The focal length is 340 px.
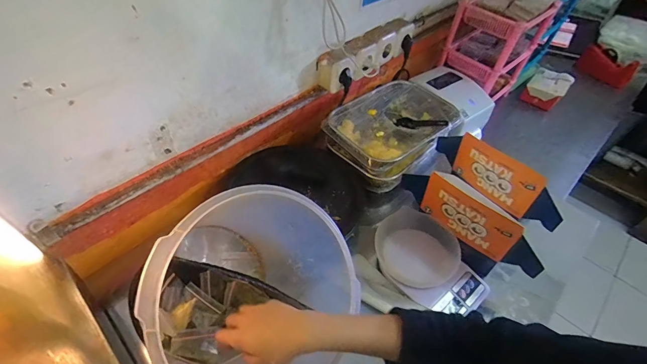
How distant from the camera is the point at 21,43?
39.0 cm

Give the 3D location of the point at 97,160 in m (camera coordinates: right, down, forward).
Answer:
(-0.354, -0.033, 0.538)

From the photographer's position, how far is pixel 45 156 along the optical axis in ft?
1.575

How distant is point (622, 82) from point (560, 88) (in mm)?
551

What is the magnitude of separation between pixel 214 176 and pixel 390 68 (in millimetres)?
626

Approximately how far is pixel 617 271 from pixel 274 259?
202.1cm

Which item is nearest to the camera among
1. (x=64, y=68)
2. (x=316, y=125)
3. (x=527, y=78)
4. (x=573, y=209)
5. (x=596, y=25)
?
(x=64, y=68)

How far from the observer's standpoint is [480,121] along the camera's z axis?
3.326ft

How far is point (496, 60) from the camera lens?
1.143 meters

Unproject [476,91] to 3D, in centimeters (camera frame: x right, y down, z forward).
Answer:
(44.4, -26.3, 99.4)

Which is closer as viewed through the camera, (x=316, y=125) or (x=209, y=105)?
(x=209, y=105)

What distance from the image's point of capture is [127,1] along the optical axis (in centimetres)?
44.4

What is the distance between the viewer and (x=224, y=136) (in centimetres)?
69.2

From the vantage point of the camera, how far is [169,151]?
621 millimetres

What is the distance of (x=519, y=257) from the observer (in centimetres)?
59.1

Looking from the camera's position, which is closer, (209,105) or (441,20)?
(209,105)

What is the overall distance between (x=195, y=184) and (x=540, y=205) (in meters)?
0.692

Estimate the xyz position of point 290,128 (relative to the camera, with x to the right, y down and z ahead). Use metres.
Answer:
(-0.082, -0.134, 0.858)

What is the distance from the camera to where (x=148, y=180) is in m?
0.612

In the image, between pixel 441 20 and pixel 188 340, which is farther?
pixel 441 20

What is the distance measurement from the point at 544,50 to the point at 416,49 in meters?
0.762

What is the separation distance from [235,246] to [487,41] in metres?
0.991

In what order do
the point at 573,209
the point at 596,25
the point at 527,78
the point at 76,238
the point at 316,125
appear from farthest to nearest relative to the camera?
the point at 573,209
the point at 596,25
the point at 527,78
the point at 316,125
the point at 76,238
